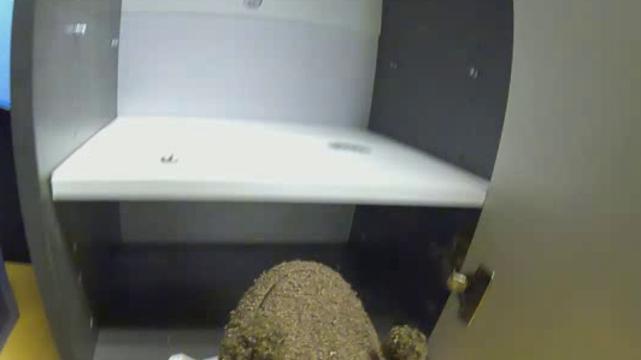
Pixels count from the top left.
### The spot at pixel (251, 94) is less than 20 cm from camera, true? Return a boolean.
False

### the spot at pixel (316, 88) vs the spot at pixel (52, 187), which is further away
spot at pixel (316, 88)

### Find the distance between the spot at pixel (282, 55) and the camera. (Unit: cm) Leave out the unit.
49.0

